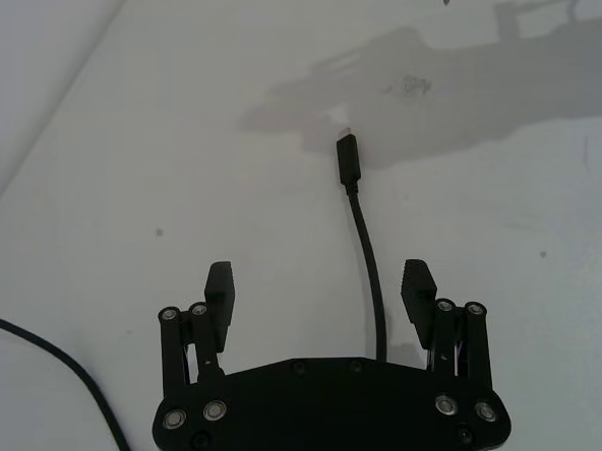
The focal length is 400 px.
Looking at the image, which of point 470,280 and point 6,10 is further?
point 6,10

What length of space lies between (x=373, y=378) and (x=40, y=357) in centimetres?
24.1

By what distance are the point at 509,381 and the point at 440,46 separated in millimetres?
197

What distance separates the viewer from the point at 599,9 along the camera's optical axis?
0.224m

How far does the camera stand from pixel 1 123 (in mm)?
338

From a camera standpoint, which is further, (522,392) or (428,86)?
(428,86)

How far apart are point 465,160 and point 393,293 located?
8.2 centimetres

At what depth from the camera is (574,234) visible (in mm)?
184

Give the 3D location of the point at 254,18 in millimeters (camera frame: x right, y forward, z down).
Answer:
(-37, 321, -167)

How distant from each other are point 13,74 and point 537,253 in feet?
1.352

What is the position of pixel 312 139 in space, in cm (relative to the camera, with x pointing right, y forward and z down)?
(0.7, 25.6, -5.5)

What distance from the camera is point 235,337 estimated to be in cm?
21.8

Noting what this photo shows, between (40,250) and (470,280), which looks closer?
(470,280)

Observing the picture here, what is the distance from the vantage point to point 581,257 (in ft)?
0.587

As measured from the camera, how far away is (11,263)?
11.62 inches

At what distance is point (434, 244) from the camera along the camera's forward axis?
204 mm

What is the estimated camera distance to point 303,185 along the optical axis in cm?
24.7

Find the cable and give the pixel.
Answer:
[368, 257]
